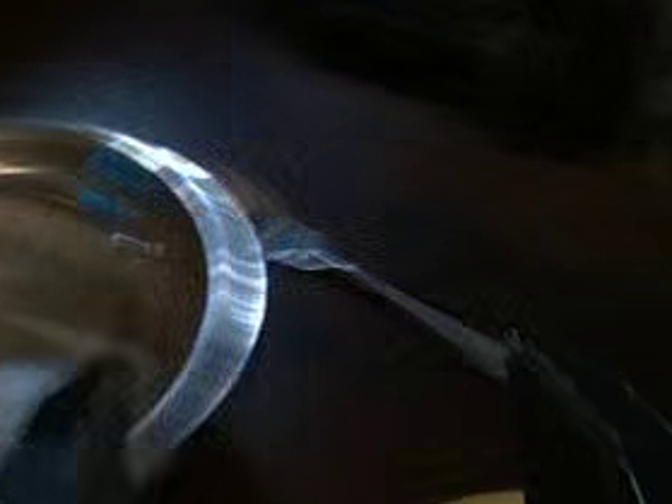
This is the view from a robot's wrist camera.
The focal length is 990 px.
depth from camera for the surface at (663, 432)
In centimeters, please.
8.7 centimeters
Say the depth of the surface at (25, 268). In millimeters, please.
293 millimeters
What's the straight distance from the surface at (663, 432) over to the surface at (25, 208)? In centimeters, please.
24.7 centimeters
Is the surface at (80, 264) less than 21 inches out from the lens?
yes
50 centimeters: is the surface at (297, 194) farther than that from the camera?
no
